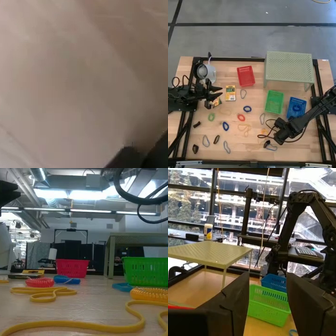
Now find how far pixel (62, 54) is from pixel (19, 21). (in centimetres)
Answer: Looks like 1.6 centimetres.
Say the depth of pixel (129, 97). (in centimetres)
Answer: Close to 9.7 centimetres.
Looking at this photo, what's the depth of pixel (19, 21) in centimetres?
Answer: Somewhere near 9.7 centimetres.
